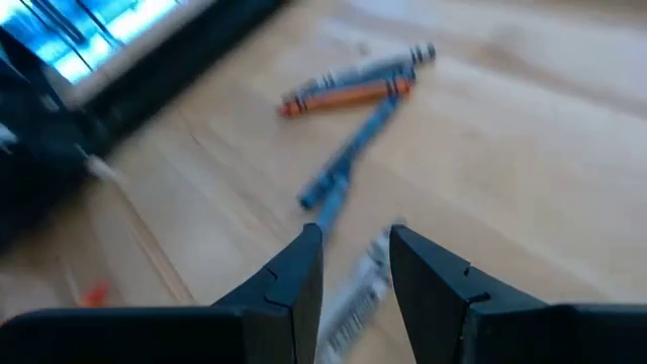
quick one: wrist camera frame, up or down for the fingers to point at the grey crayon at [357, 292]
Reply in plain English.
Pointing the TCP at the grey crayon at [357, 292] means moving it in the image down.

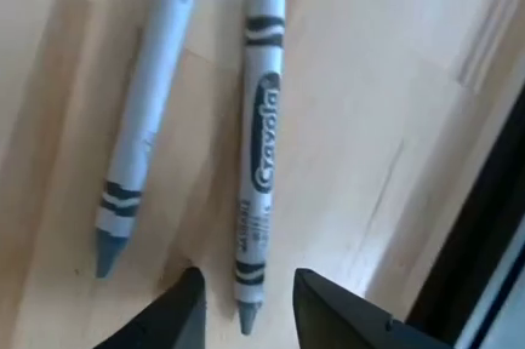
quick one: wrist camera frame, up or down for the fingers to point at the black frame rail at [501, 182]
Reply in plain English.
Pointing the TCP at the black frame rail at [501, 182] means moving it in the image up.

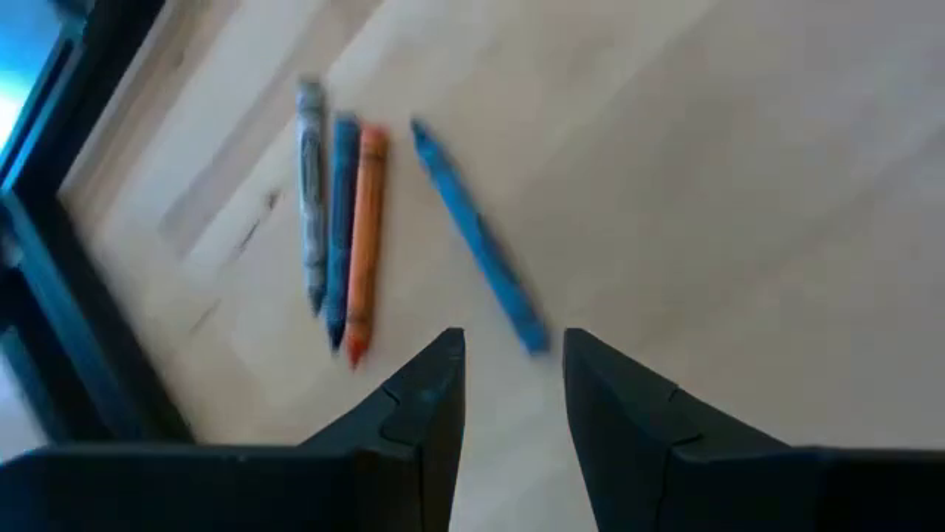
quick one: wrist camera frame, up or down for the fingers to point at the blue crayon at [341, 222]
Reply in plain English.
Pointing the TCP at the blue crayon at [341, 222] means moving it in the image up.

